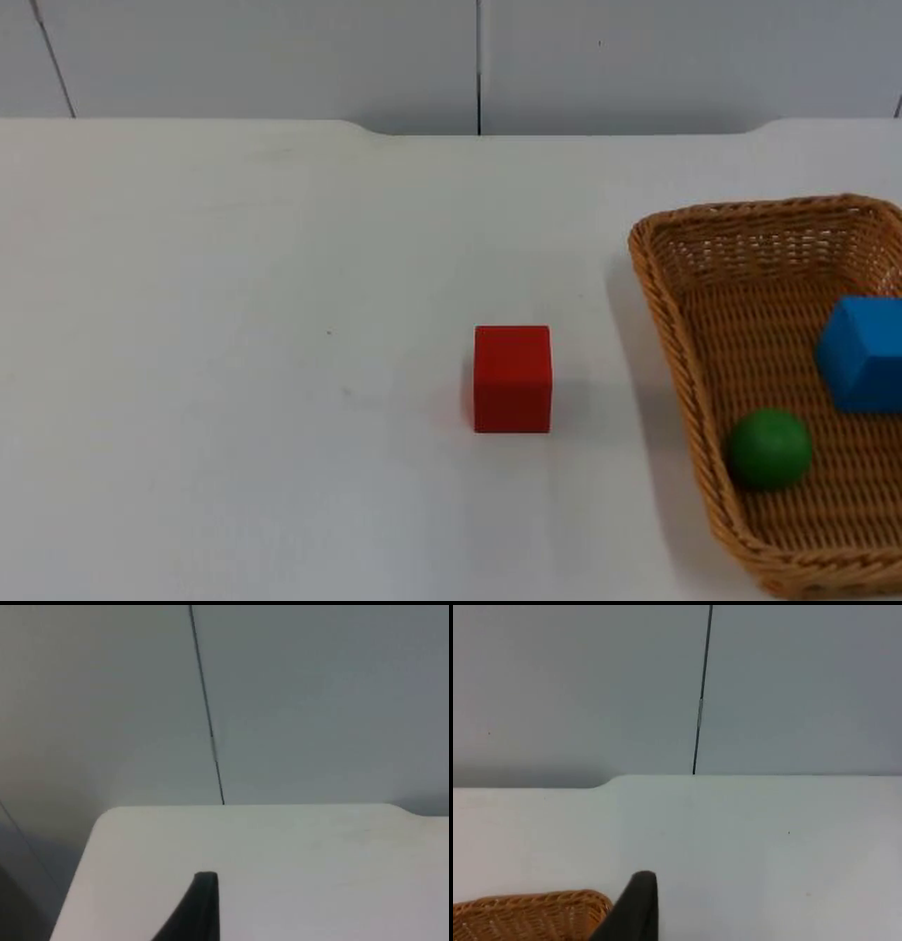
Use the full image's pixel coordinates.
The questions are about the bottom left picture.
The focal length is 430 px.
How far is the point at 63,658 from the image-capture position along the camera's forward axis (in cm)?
52.5

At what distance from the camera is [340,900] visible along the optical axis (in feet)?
1.893

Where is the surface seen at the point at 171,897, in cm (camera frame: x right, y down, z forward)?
(-7.9, 16.3, 60.2)

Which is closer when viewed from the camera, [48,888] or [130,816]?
[130,816]

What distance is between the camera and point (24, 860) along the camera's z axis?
2.836ft

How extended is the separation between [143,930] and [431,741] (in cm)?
46.6

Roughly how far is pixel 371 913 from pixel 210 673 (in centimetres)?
36.9

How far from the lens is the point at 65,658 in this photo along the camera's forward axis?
1.723ft

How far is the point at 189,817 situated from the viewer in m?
0.714

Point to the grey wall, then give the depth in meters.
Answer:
[315, 703], 0.559 meters

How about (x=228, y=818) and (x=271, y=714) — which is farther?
(x=228, y=818)

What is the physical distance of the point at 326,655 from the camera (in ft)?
1.670

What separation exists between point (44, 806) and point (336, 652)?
529 mm

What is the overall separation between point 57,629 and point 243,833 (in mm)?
383

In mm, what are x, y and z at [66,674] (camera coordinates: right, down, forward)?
(-201, -133, 542)

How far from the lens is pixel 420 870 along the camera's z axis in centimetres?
60.4

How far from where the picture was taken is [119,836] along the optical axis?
27.34 inches

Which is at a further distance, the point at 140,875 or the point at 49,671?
the point at 140,875
